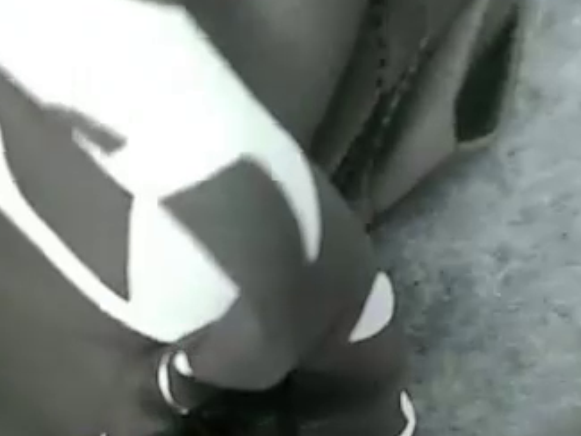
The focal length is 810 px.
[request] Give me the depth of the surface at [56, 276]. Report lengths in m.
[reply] 0.123 m
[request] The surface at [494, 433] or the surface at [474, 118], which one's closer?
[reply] the surface at [474, 118]
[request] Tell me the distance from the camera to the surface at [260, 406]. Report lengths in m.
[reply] 0.117 m
